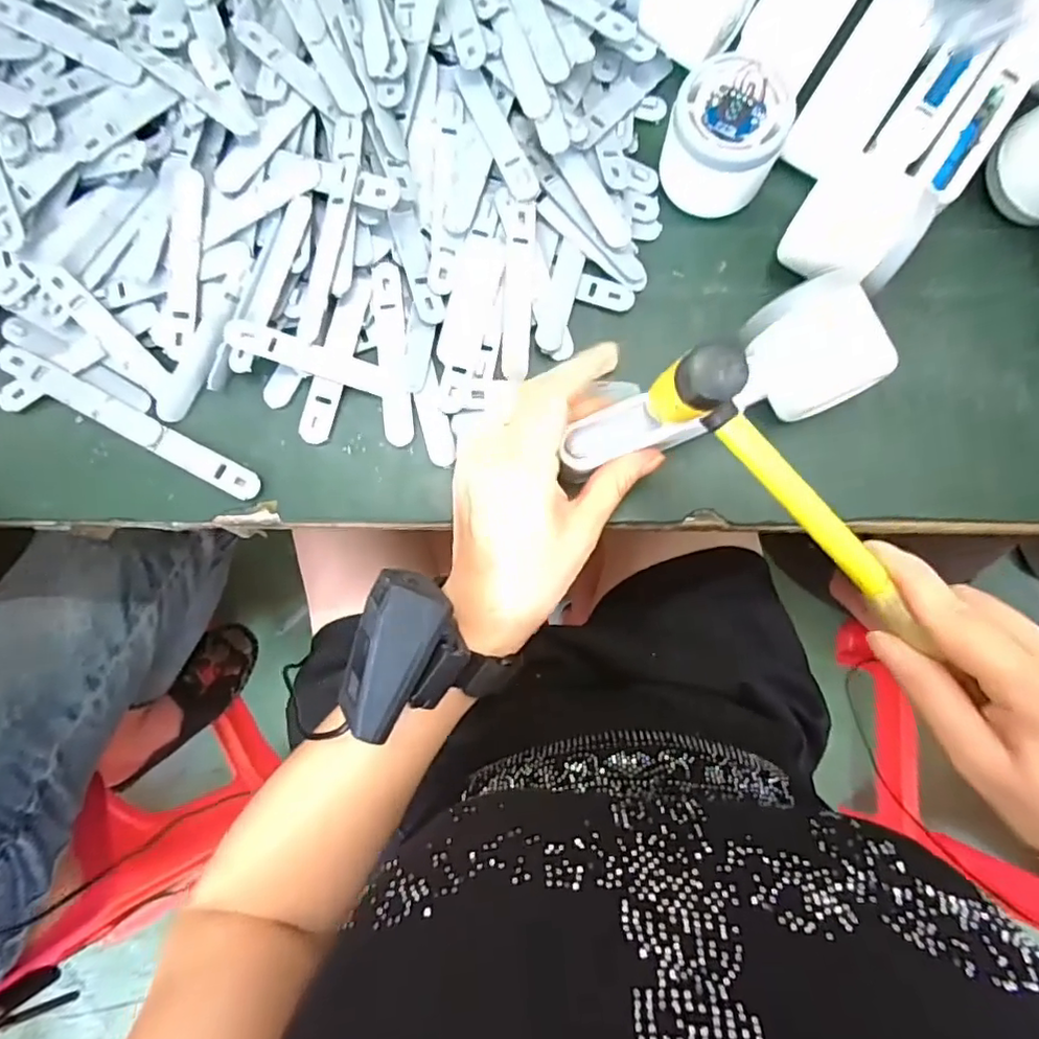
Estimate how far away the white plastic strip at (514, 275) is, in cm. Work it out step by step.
Endpoints: (514, 199), (522, 381)
True size: about 9.8 cm
Size in the image = sqrt((522 - 514)^2 + (381 - 199)^2) = 182 px
Focal length: about 620 px
Depth = focal length * true size / size in the image = 620 * 9.8 / 182 = 33.4 cm
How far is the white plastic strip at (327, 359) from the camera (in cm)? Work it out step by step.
Endpoints: (226, 327), (412, 392)
True size: about 10.4 cm
Size in the image = sqrt((412 - 226)^2 + (392 - 327)^2) = 197 px
Depth = focal length * true size / size in the image = 620 * 10.4 / 197 = 32.7 cm
